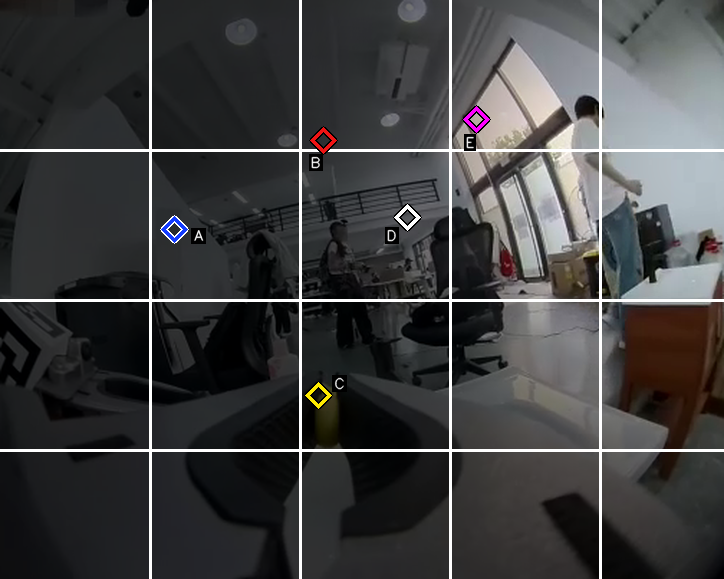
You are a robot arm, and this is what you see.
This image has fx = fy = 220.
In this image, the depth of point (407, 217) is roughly five hundred eighty-five centimetres.
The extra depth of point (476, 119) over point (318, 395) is three hundred sixty-seven centimetres.
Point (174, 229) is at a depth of one hundred sixty-four centimetres.
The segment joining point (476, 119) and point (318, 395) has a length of five hundred ninety centimetres.
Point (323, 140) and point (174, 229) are four hundred seventy-five centimetres apart.
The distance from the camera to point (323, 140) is four hundred eighty-four centimetres.
